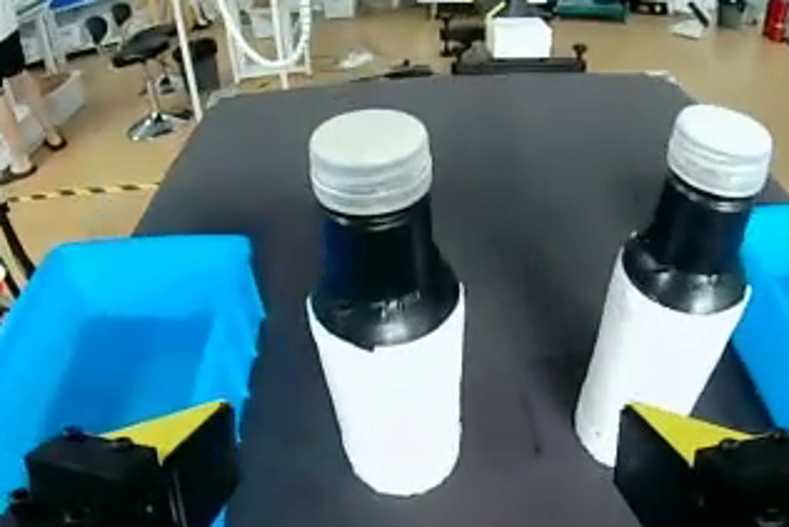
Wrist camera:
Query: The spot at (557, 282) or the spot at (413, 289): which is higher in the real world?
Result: It's the spot at (413, 289).
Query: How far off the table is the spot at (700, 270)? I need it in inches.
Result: Its height is 5.6 in.
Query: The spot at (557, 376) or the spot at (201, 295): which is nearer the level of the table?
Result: The spot at (557, 376) is lower.
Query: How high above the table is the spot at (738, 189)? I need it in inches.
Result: Its height is 7.1 in.
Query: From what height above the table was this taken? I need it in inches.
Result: It's 10.7 in up.
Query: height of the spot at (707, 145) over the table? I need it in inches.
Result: It's 7.6 in up.
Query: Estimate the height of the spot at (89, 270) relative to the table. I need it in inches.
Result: It's 2.2 in up.
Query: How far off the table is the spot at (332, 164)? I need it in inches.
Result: Its height is 7.6 in.
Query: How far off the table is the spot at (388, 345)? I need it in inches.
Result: It's 5.0 in up.
